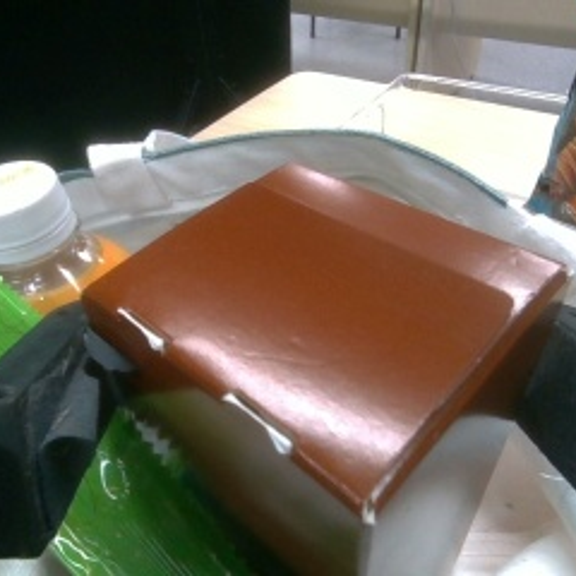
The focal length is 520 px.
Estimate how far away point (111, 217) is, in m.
0.235
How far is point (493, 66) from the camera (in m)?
2.031
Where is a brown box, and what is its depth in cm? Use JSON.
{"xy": [330, 322], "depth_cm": 6.8}
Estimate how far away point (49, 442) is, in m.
0.069
